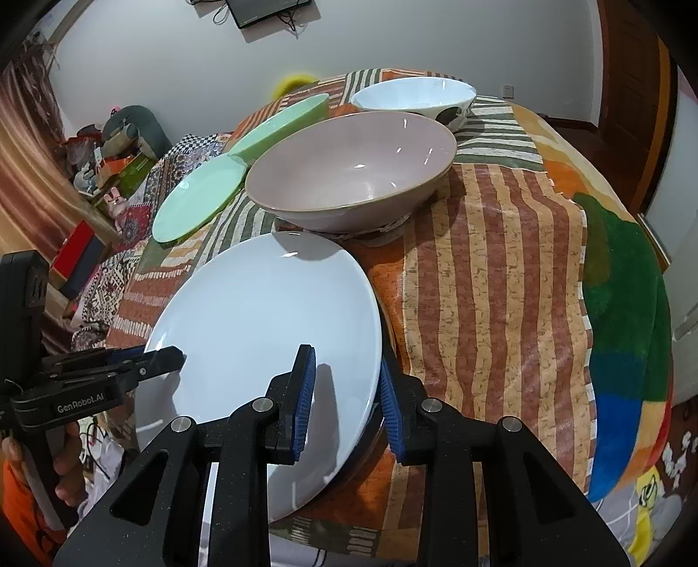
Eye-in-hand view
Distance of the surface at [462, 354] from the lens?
136 mm
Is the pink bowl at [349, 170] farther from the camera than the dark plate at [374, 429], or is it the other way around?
the pink bowl
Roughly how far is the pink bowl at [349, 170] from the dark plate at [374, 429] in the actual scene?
201 mm
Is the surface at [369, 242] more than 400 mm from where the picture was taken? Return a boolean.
false
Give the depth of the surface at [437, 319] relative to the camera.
139 mm
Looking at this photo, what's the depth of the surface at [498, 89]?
1068 mm
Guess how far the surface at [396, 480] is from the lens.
108 mm
